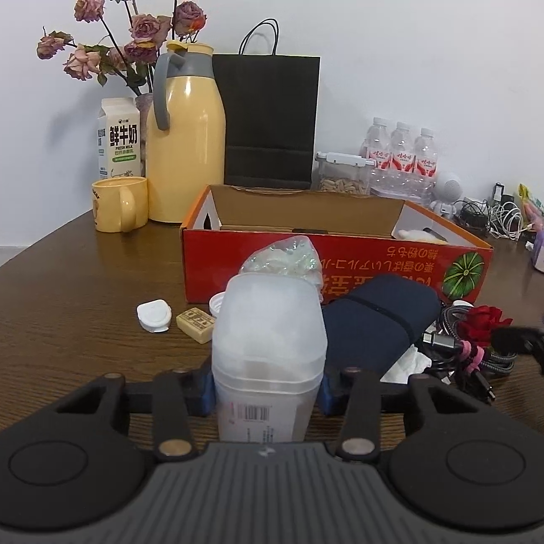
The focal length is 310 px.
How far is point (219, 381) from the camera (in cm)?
10.4
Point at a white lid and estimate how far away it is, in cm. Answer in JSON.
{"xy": [154, 316], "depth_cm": 23.6}
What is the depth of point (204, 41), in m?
0.56
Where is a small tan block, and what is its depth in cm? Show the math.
Pixel: (196, 324)
Edges: (188, 336), (204, 311)
Size in pixels = √((204 − 188)² + (336 − 311)²) = 30 px
True size ≈ 2.4 cm
Distance from the camera = focal length × true size / size in pixels = 310 × 2.4 / 30 = 24.8 cm
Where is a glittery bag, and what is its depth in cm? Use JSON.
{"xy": [283, 262], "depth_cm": 22.0}
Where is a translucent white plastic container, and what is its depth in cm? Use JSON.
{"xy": [268, 347], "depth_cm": 10.1}
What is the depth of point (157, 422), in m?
0.07
